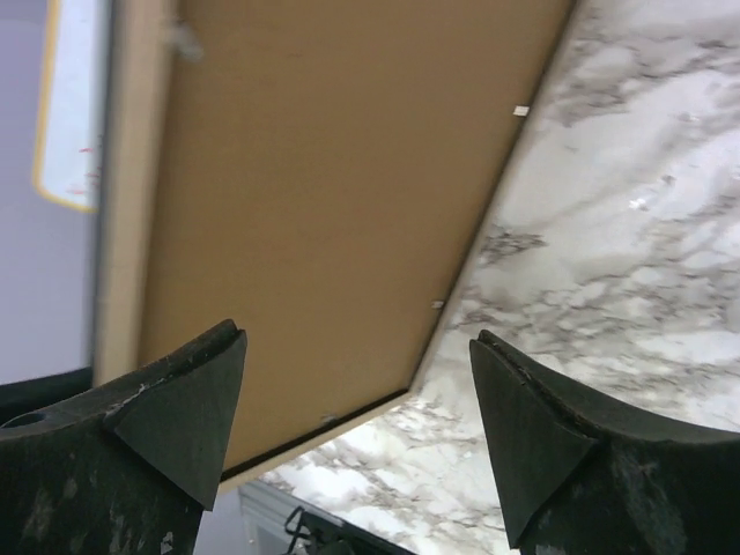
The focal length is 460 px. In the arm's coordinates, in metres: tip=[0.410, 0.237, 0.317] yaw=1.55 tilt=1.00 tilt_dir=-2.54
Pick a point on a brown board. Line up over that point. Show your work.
Brown board: at (340, 132)
Spot straight below the gripper: (615, 268)
Offset right in the picture ≈ -0.077 m
Offset up in the picture ≈ 0.087 m
Picture right, in the arm's axes = (cos(yaw), sin(yaw)) = (cos(1.55), sin(1.55)) = (0.021, 1.000)
Picture up, in the arm's axes = (-sin(yaw), cos(yaw)) = (-1.000, 0.021)
Move = offset right × picture right + offset up × picture up = -0.077 × (0.021, 1.000) + 0.087 × (-1.000, 0.021) = (-0.089, -0.075) m
Goal = tip + move = (0.410, 0.237) + (-0.089, -0.075) = (0.321, 0.162) m
Distance to move = √((-0.089)² + (-0.075)²) = 0.116 m
Lined up before the move (within 0.02 m)? 0.116 ≥ 0.02, so no
